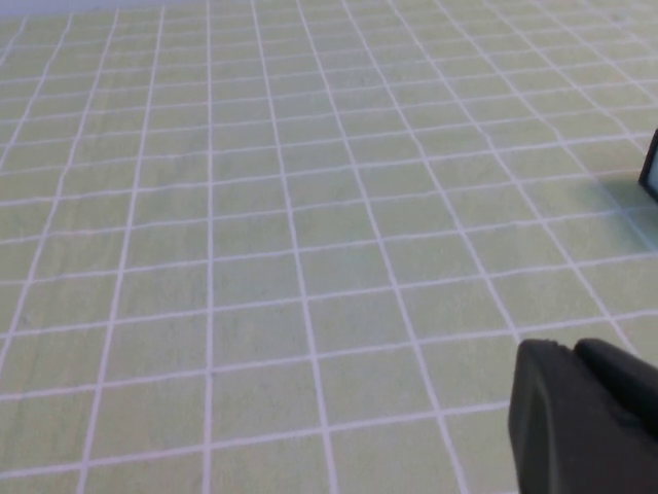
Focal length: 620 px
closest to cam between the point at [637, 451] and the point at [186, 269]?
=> The point at [637, 451].
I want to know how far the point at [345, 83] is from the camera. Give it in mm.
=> 514 mm.
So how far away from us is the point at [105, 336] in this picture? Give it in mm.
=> 300 mm.
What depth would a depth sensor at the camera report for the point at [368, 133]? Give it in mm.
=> 447 mm.
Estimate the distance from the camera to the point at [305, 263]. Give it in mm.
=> 337 mm.
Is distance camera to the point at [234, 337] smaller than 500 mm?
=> Yep.
